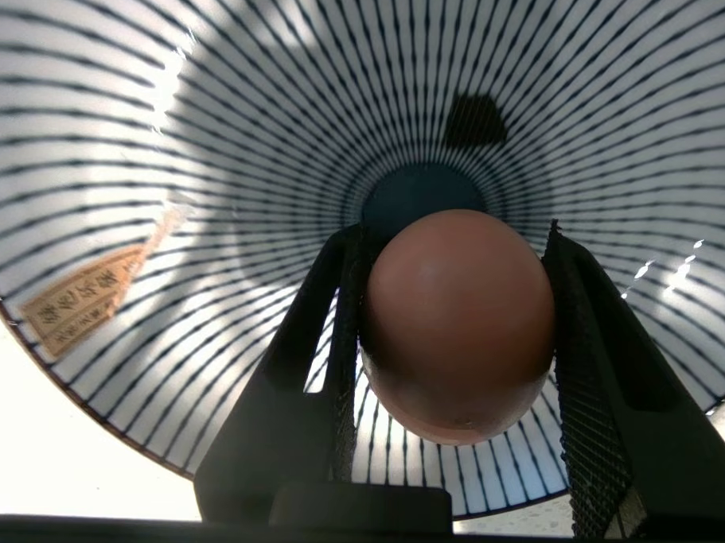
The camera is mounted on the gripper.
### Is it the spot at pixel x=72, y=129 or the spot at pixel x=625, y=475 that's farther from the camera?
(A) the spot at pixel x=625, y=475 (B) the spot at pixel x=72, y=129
B

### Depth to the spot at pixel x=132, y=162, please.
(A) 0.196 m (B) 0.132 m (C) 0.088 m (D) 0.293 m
B

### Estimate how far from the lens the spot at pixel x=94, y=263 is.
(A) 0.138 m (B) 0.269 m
A

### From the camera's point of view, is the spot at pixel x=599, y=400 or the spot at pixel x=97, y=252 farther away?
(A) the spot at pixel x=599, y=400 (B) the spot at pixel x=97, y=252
B

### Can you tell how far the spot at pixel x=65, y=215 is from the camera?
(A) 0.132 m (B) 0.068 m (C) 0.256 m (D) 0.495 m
A

